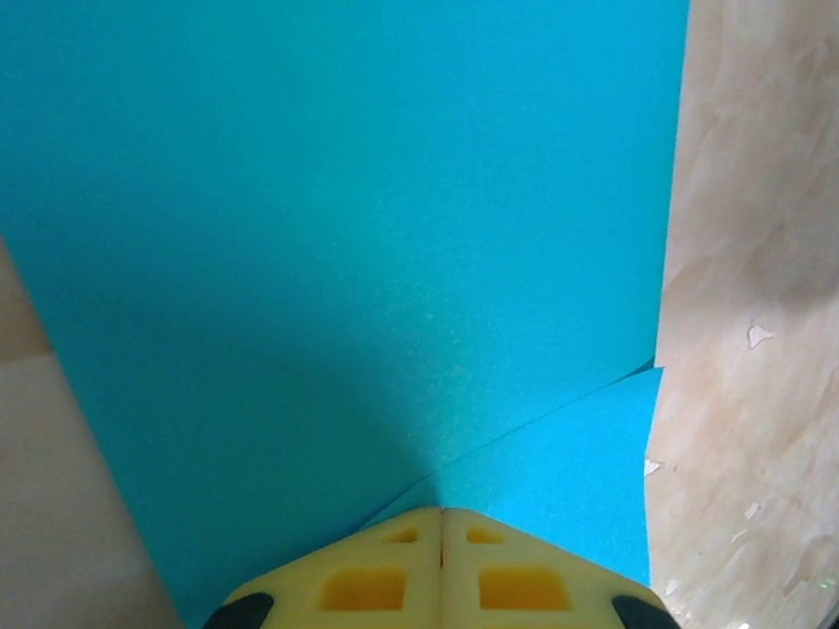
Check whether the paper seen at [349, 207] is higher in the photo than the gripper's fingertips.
Yes.
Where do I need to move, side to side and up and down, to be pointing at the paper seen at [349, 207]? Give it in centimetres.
1.2 cm to the left and 5.6 cm up in the gripper's own frame.
